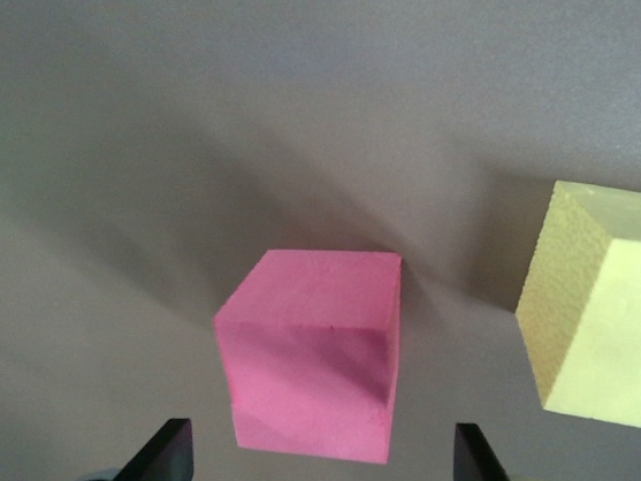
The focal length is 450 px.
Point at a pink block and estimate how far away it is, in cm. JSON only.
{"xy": [308, 328], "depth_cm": 14.2}
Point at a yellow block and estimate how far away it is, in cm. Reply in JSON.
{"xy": [616, 314], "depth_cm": 12.2}
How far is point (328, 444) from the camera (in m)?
0.16
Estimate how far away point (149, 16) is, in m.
0.16
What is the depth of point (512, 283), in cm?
18.6
